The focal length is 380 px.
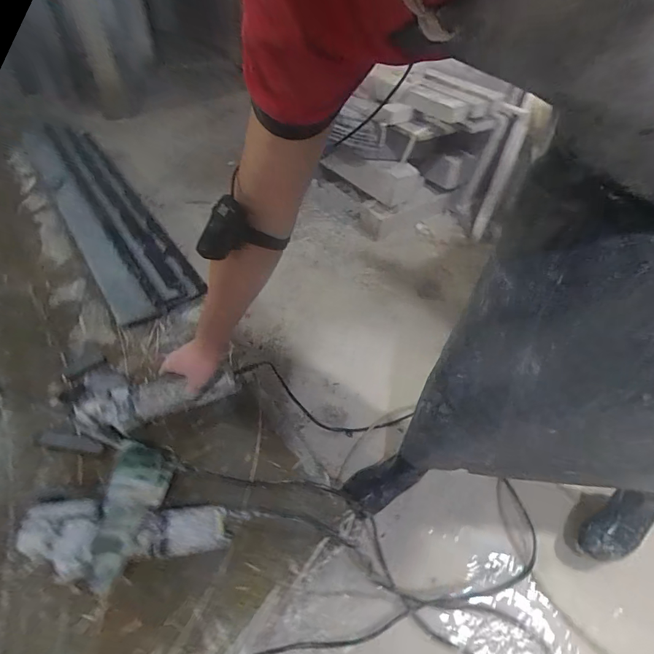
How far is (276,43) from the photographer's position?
0.267m

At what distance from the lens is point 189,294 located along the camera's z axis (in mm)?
953

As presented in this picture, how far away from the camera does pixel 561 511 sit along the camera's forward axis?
3.006 feet

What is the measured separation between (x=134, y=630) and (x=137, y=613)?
19 mm

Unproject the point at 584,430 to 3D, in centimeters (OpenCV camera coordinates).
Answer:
(38.9, 15.6, 58.0)

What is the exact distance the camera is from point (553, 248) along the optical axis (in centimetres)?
43.2

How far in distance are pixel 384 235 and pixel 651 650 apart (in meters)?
1.367

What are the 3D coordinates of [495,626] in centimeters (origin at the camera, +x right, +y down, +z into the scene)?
(33.4, 59.4, 76.2)

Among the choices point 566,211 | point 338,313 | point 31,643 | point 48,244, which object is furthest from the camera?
point 338,313

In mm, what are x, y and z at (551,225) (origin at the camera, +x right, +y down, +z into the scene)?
(254, -115, 434)

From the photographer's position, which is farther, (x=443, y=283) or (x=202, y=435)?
(x=443, y=283)

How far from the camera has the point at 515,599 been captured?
79.2 centimetres

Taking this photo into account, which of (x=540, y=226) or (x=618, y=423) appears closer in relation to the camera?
(x=540, y=226)

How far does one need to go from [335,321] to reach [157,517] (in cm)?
86.6

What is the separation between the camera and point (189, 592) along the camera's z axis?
0.541 m

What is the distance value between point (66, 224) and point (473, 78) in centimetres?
144.6

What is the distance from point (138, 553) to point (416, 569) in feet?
1.876

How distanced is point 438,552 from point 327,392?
0.460 m

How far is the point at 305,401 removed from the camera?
3.442 ft

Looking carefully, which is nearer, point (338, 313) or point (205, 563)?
point (205, 563)

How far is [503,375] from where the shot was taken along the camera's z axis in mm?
568

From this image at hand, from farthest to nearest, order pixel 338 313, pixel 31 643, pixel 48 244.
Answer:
pixel 338 313, pixel 48 244, pixel 31 643

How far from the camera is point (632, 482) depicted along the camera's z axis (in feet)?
2.325
